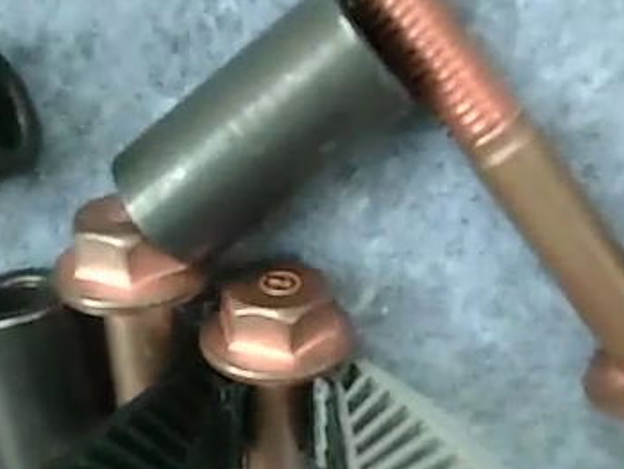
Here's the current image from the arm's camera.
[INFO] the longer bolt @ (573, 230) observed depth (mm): 103
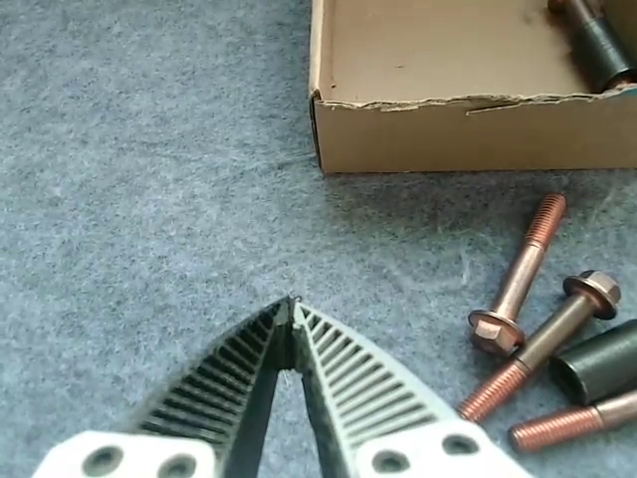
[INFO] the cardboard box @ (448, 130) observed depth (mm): 170
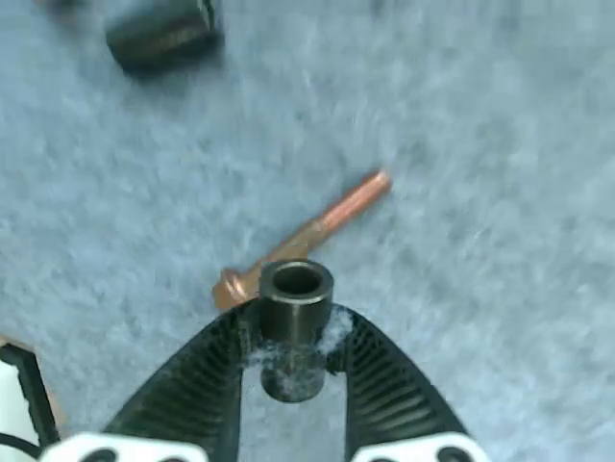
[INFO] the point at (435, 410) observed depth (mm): 85
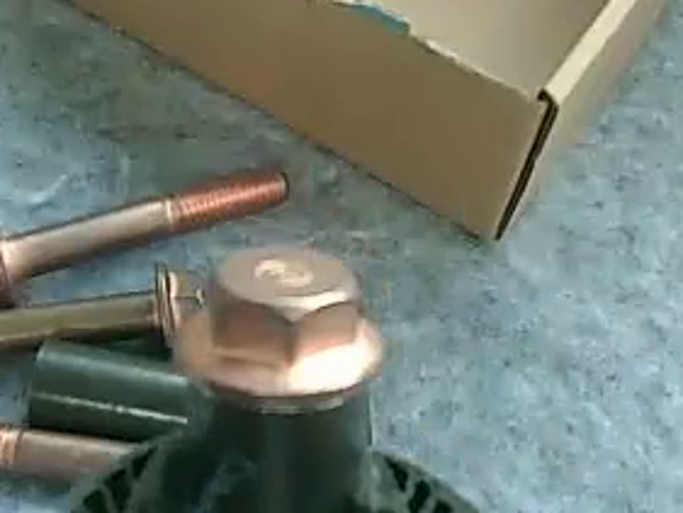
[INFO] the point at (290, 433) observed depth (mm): 96
